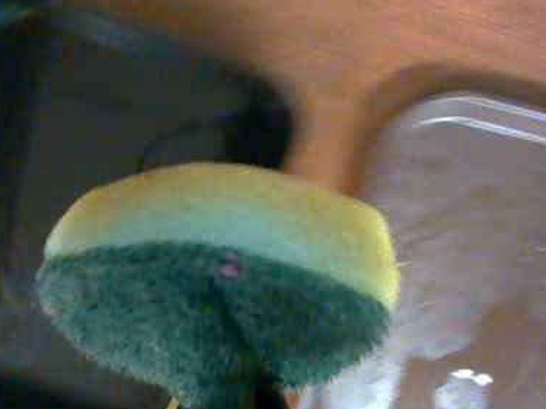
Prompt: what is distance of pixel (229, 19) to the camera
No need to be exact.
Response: ~28 centimetres

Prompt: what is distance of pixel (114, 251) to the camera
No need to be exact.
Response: ~6 centimetres

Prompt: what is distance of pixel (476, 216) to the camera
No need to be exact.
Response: ~30 centimetres

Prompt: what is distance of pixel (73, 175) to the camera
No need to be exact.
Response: ~29 centimetres

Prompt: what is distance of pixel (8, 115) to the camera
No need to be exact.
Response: ~28 centimetres

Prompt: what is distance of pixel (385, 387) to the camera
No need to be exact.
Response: ~32 centimetres

